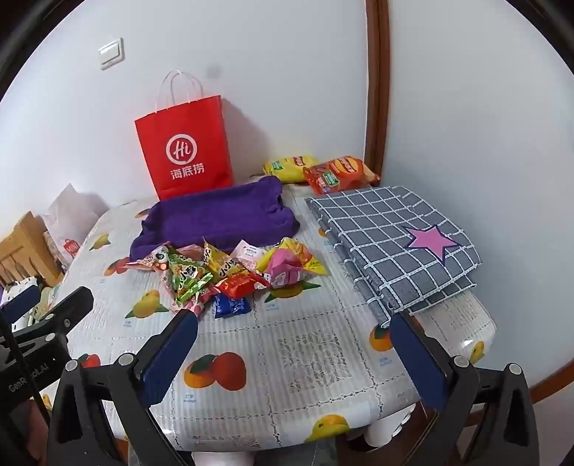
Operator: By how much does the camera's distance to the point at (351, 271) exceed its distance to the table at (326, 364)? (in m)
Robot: The distance from the camera to the point at (351, 271) exceeds that to the table at (326, 364) by 0.105 m.
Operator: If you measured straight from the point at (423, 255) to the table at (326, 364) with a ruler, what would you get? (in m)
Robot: The straight-line distance between the point at (423, 255) and the table at (326, 364) is 0.236 m.
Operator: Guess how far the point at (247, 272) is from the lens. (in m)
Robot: The point at (247, 272) is at a depth of 0.360 m.
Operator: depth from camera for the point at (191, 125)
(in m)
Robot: The range from the camera to the point at (191, 125) is 0.482 m.
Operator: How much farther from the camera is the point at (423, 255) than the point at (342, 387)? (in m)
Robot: Depth-wise, the point at (423, 255) exceeds the point at (342, 387) by 0.117 m.
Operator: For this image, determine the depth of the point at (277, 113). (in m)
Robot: Relative to the camera, the point at (277, 113) sits at a depth of 0.617 m.
